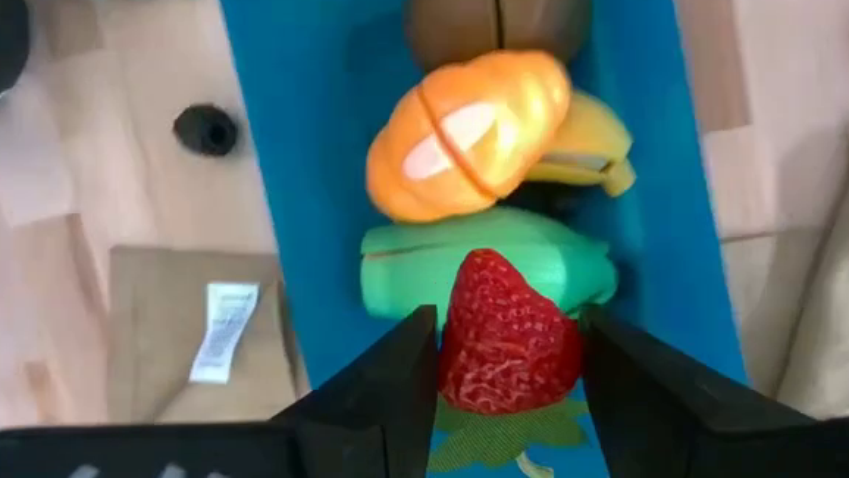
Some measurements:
[request] How far should the end effector advance along its axis to be level with the white care label at (232, 296)? Use a full sentence.
[reply] The gripper's remaining advance to be level with the white care label at (232, 296) is 10.2 centimetres.
[request] left or right of the gripper, the white care label at (232, 296)? Use a full sentence.
[reply] In the photo, the white care label at (232, 296) is found to the left of the gripper.
[request] How far away from the fingertips is the red strawberry? Tell me briefly.
[reply] Distance from the fingertips to the red strawberry: 1.6 centimetres.
